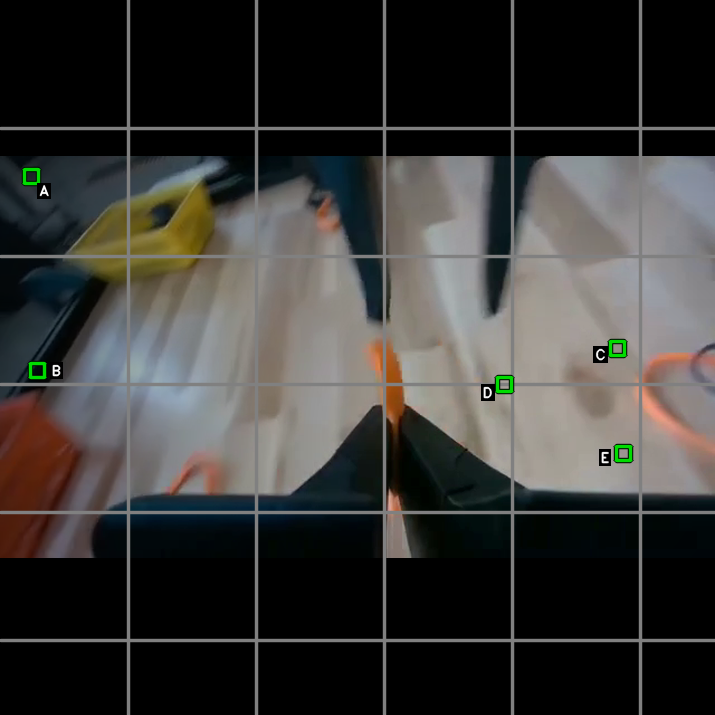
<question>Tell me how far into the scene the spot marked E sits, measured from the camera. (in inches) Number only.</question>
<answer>7.1</answer>
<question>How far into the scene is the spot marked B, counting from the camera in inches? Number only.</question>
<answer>14.5</answer>
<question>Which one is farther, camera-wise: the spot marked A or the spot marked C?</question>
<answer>spot marked A</answer>
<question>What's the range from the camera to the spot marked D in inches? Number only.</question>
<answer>8.7</answer>
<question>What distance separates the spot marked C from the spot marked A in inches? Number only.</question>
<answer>246.9</answer>
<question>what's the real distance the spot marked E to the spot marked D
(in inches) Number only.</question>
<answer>2.7</answer>
